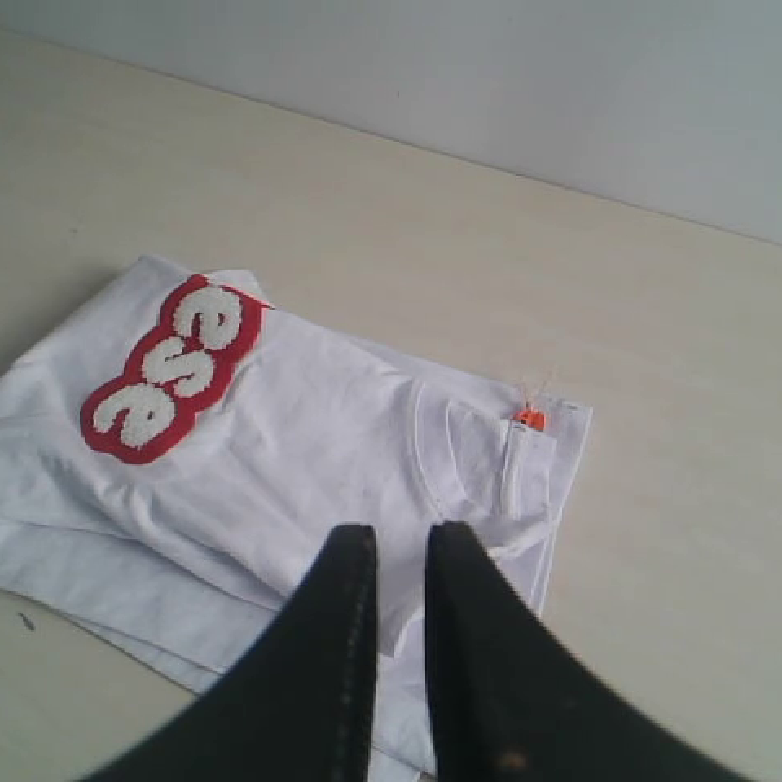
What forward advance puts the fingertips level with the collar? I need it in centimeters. ~29.3 centimeters
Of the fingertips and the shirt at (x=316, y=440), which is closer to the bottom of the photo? The fingertips
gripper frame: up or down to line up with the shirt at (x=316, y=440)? Down
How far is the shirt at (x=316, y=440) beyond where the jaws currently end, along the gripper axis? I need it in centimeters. ~30.4 centimeters
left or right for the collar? Right
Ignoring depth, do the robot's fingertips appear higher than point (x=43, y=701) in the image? Yes
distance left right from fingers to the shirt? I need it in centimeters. Left 4.2 centimeters
